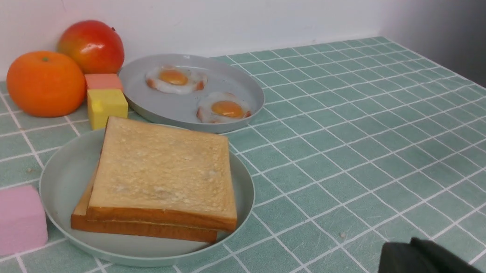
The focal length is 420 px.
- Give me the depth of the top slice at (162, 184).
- 35.1 centimeters
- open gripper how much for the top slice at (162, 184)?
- 11.4 centimeters
